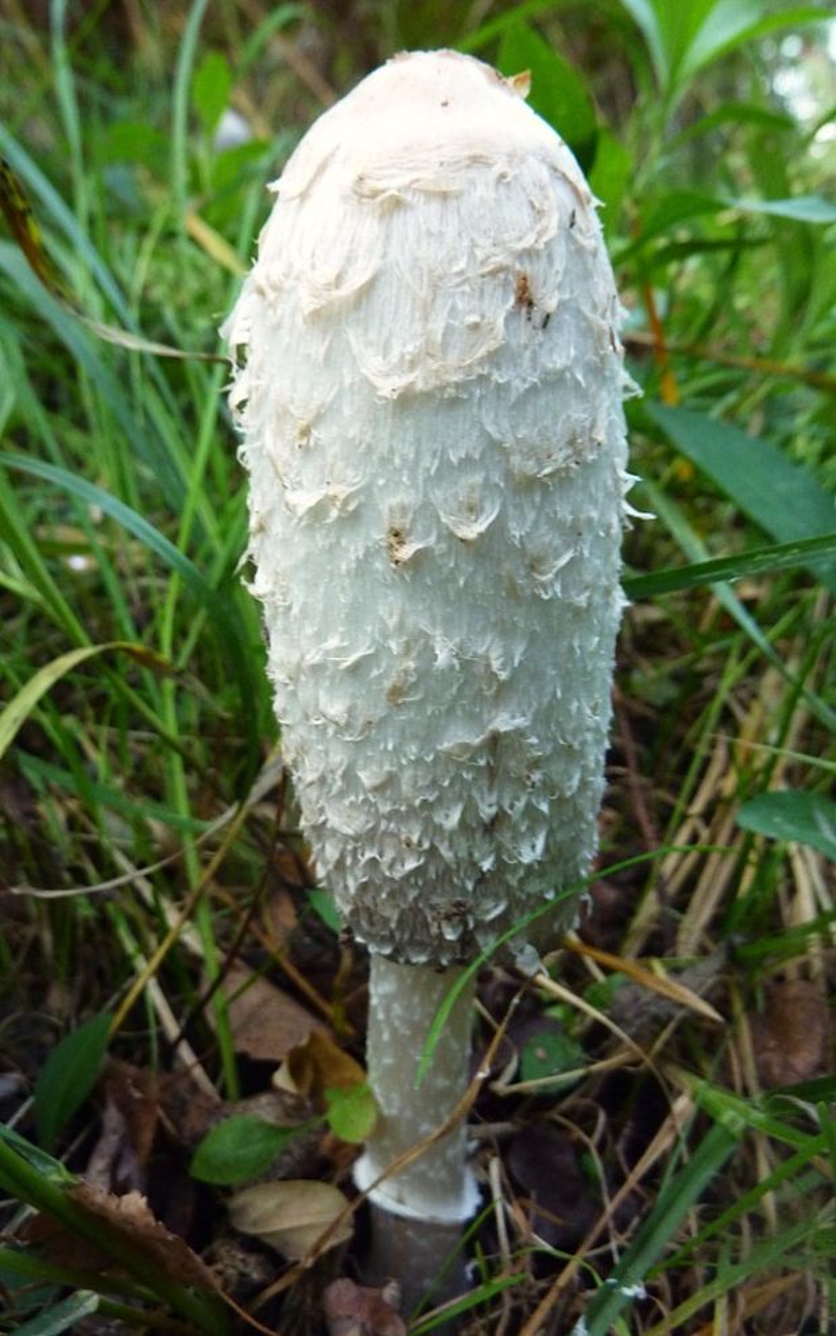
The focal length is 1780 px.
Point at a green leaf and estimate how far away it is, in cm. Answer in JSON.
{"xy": [550, 86], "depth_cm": 27.9}
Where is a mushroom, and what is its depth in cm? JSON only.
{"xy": [434, 561], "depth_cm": 20.6}
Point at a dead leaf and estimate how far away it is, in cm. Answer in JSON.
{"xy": [290, 1215], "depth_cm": 25.7}
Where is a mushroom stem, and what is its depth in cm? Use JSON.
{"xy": [409, 1122], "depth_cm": 26.1}
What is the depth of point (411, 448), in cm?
20.3
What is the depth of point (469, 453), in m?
0.202
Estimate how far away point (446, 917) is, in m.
0.227
